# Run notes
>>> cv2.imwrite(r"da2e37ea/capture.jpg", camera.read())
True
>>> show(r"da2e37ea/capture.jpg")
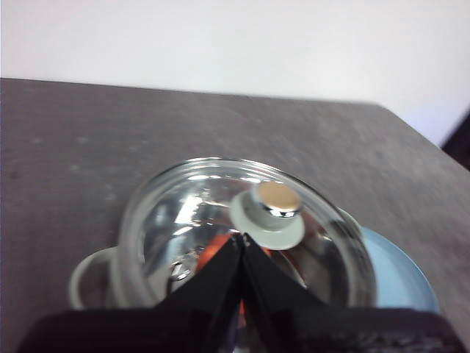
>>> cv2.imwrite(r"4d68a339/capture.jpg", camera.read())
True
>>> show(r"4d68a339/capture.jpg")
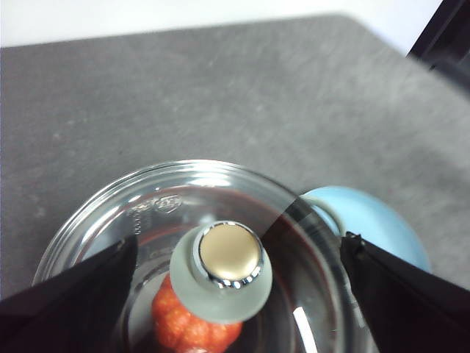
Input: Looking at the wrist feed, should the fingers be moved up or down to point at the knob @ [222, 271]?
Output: down
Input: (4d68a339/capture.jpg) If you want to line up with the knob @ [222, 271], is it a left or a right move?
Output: left
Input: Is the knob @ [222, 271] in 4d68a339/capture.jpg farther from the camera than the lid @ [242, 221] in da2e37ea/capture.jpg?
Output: no
